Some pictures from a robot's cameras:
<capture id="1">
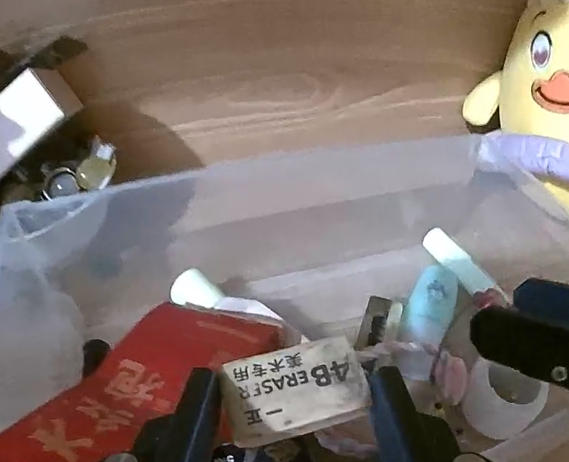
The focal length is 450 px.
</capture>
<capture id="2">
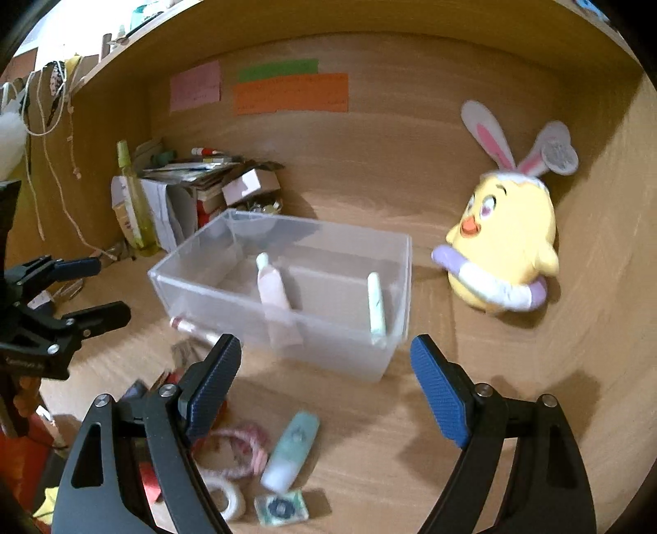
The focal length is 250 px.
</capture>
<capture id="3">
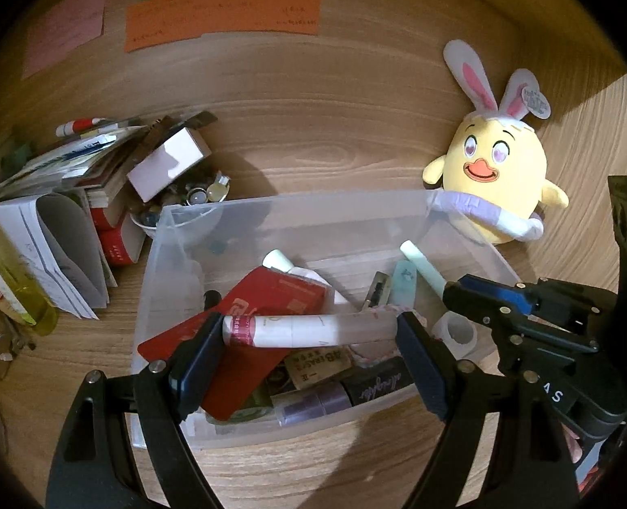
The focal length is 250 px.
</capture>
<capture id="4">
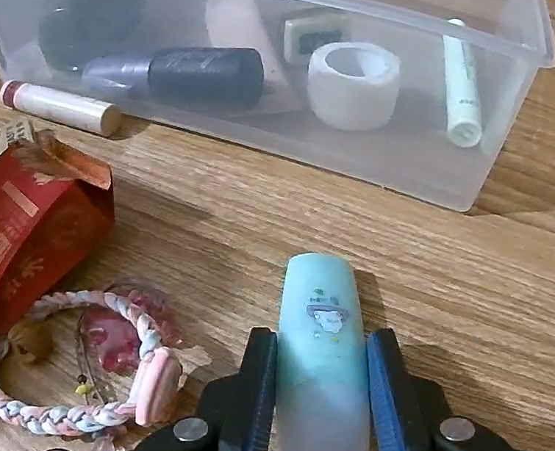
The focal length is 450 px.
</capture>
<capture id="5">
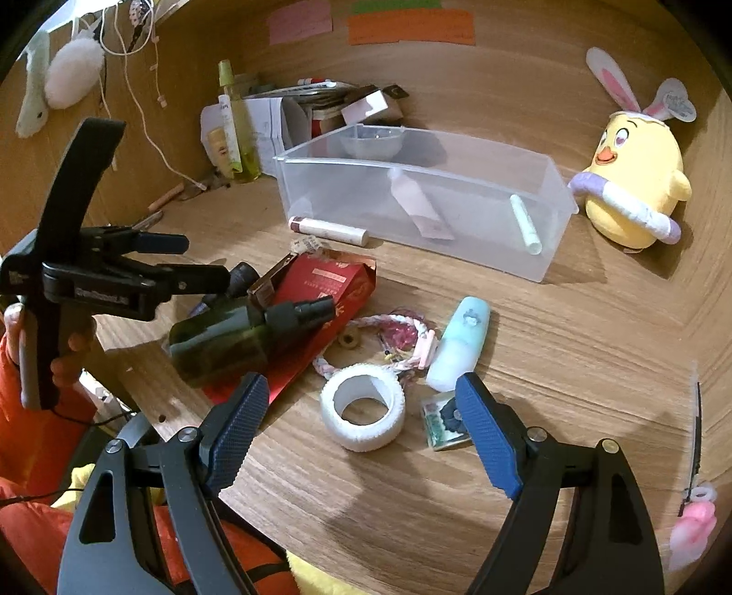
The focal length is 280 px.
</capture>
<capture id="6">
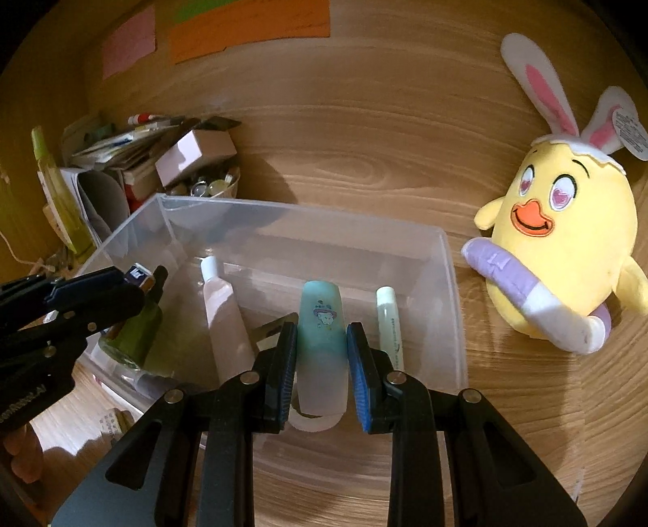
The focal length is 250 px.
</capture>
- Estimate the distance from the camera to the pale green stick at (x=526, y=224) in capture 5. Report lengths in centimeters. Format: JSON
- {"result_cm": 17.5}
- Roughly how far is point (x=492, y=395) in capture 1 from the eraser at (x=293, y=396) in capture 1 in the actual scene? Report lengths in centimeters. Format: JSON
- {"result_cm": 9.9}
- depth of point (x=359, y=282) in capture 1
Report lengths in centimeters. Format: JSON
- {"result_cm": 25.1}
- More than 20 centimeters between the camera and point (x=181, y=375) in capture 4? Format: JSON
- {"result": false}
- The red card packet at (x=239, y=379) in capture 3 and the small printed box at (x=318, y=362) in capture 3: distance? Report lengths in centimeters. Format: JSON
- {"result_cm": 7.0}
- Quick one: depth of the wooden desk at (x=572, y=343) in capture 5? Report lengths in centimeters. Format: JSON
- {"result_cm": 15.7}
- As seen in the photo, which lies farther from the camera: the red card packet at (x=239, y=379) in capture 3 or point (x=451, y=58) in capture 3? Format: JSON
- {"result": "point (x=451, y=58) in capture 3"}
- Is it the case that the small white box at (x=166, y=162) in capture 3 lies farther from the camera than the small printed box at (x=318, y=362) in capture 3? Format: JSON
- {"result": true}
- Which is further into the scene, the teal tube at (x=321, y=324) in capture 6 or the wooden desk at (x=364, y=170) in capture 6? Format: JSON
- {"result": "wooden desk"}
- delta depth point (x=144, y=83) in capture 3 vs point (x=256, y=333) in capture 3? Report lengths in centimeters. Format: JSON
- {"result_cm": 6.5}
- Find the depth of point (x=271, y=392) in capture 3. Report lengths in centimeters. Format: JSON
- {"result_cm": 14.2}
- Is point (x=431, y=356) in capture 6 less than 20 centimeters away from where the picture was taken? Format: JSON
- {"result": true}
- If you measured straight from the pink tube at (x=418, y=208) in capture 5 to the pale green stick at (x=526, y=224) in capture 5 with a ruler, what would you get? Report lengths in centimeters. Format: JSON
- {"result_cm": 8.5}
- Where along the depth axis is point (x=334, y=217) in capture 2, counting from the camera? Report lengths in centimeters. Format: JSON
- {"result_cm": 43.5}
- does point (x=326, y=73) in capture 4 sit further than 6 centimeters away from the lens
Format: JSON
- {"result": true}
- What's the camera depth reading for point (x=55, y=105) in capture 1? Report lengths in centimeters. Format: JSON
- {"result_cm": 20.4}
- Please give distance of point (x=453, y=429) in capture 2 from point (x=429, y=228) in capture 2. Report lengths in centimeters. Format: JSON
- {"result_cm": 37.2}
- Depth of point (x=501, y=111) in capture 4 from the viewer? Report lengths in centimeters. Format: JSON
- {"result_cm": 12.4}
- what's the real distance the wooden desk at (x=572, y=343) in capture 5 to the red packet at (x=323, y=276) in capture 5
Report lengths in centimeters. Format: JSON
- {"result_cm": 17.9}
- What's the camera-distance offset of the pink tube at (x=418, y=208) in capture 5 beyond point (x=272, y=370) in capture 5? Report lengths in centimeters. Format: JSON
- {"result_cm": 6.0}
